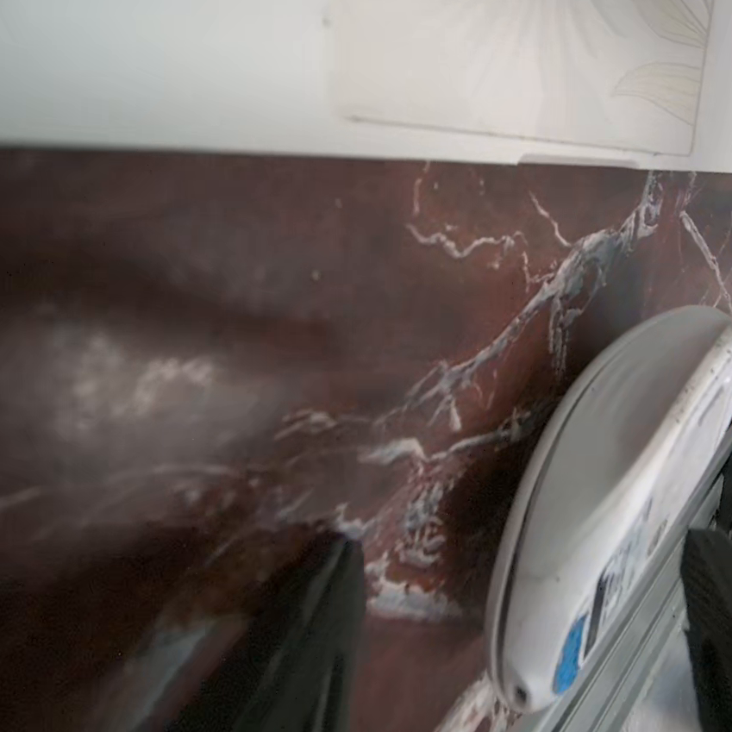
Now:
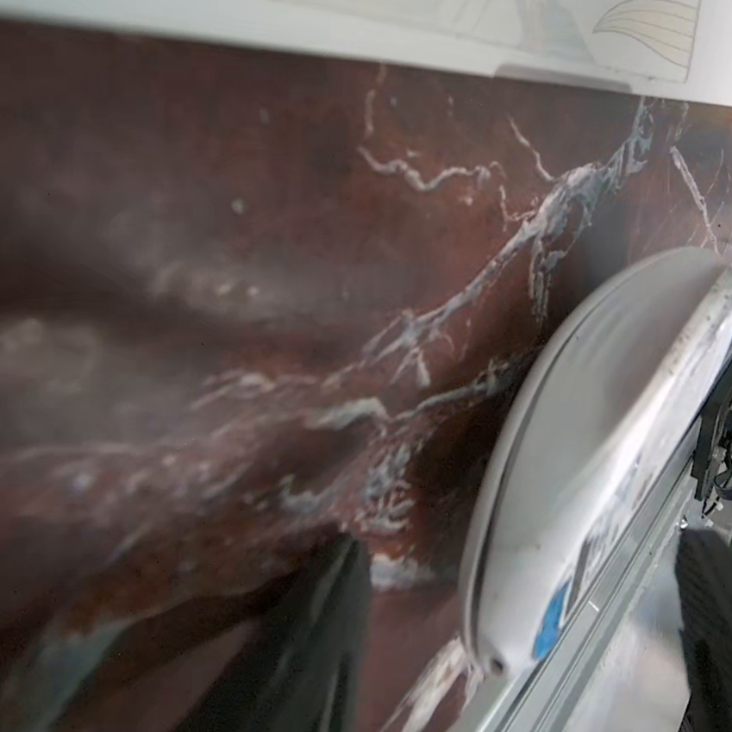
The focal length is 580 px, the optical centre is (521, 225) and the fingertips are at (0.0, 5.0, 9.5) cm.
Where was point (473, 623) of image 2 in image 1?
[499, 651]
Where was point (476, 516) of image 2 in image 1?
[502, 550]
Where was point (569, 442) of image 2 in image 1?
[585, 484]
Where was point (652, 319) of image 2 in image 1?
[661, 372]
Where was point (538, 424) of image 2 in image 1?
[557, 467]
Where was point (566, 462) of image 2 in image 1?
[582, 502]
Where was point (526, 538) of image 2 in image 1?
[546, 570]
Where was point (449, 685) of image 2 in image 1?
[474, 727]
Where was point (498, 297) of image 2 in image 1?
[521, 350]
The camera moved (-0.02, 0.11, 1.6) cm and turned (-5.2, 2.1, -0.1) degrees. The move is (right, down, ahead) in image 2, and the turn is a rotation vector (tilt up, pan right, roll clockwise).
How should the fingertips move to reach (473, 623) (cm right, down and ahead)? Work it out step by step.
Match in image 1: (499, 651)
Lens distortion: small
Without the rotation = (499, 651) rotated by (5.2, -2.1, 0.1) degrees = (479, 576)
Parallax in y = 576 − 623 = -47 px
Pixels from centre = 576 − 225 = 351 px
Depth = (focal length × move down − pixels from centre × move ahead) ÷ parallax = (580 × 0.11 − 351 × 1.6) ÷ (-47) = (63.8 − 561.6) ÷ (-47) = -497.8 ÷ (-47) = 10.6 cm
Right of the camera ≈ -0.9 cm
Down from the camera ≈ 6.8 cm
From the fingertips = (right, down, depth) − fingertips = (-0.9, 6.8, 10.6) − (0.0, 5.0, 9.5) = (-0.9, 1.8, 1.1) cm
Between the fingers? no
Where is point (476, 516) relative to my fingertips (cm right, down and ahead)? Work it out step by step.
Match in image 1: (502, 550)
Lens distortion: small, but non-square pixels can throw off triangulation
Depth ≈ 10.4 cm
Right of the camera ≈ -0.8 cm
Down from the camera ≈ 4.9 cm
From the fingertips = (right, down, depth) − fingertips = (-0.8, 4.9, 10.4) − (0.0, 5.0, 9.5) = (-0.8, -0.1, 0.9) cm
Between the fingers? maybe
